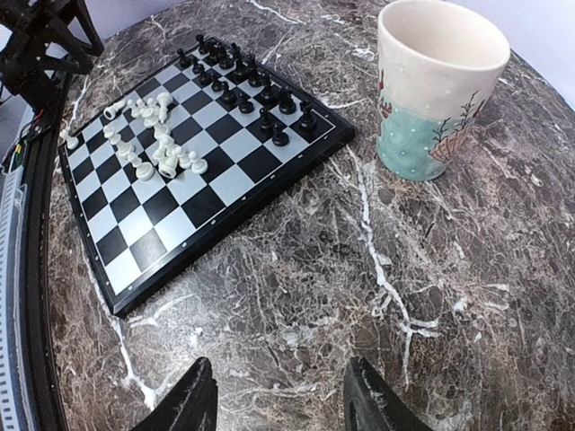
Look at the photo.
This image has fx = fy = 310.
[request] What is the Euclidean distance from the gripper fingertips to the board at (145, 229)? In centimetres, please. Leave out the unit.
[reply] 21.8
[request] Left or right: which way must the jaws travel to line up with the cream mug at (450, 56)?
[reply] right
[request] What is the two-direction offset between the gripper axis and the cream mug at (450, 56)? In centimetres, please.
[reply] right: 13.5, then up: 11.7
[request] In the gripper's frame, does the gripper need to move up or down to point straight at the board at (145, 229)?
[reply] down
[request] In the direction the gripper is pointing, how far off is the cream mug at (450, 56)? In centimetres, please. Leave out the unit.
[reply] 17.0
